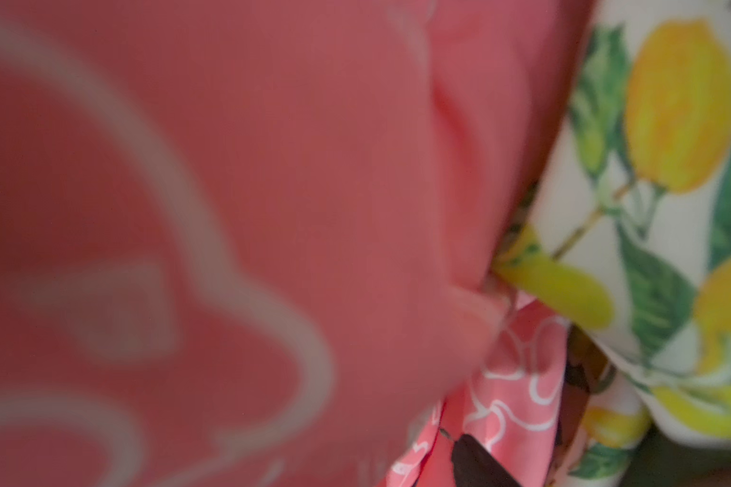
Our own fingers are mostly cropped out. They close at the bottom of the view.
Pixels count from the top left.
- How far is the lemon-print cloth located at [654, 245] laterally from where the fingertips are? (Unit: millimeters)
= right 53
